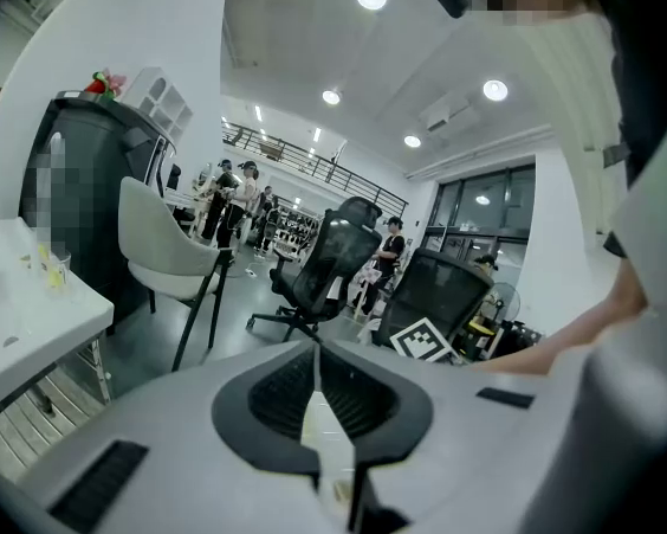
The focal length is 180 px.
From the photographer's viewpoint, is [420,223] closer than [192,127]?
No

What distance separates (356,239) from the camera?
112.3 cm

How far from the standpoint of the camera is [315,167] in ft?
17.670

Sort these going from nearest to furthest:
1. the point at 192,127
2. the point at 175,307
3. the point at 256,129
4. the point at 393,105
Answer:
the point at 175,307 < the point at 192,127 < the point at 393,105 < the point at 256,129

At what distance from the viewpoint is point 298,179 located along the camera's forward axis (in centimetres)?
529.4

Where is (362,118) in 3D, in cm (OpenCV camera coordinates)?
(105.0, -475.8, 470.1)

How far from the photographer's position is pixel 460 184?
4669 mm

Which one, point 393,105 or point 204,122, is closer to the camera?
point 204,122

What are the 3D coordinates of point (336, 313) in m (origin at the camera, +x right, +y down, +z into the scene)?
(0.023, 0.324, 1.242)

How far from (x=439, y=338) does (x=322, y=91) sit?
21.584 ft

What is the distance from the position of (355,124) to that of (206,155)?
4815mm

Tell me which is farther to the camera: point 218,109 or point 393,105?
point 393,105

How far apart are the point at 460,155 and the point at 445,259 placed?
17.598 ft

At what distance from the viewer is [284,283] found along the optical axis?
1184 mm

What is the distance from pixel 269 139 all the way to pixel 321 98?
7.292 feet

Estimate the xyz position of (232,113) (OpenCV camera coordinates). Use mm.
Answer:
(-3521, -5487, 4436)

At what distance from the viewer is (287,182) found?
5312 mm

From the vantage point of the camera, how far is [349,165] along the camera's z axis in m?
5.722

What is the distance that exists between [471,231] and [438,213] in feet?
5.074

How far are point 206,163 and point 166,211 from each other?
148.72 inches

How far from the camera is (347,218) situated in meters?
1.031

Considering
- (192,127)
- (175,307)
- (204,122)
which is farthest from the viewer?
(204,122)

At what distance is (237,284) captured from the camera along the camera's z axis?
6.214 ft
